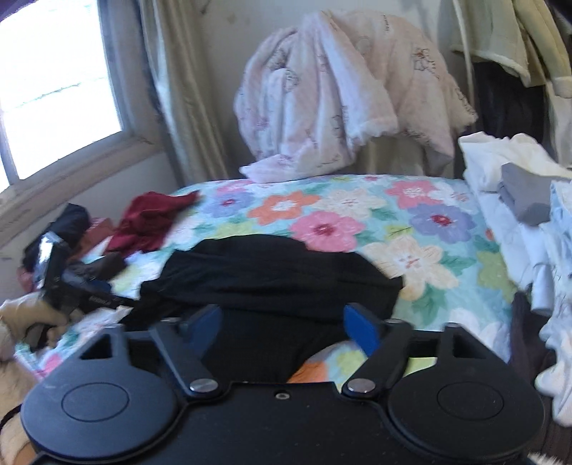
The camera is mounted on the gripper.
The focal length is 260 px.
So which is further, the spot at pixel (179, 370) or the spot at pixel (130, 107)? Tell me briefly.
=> The spot at pixel (130, 107), I'd say.
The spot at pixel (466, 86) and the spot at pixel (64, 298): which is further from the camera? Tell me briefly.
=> It would be the spot at pixel (466, 86).
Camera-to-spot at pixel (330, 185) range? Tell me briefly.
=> The camera is 727 millimetres from the spot at pixel (330, 185).
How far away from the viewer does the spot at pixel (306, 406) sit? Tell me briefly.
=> About 52 millimetres.
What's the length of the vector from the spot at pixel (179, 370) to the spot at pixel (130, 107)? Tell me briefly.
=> 1499 millimetres
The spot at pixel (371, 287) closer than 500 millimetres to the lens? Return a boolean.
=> true
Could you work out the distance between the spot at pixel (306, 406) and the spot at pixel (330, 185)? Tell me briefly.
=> Roughly 721 millimetres.
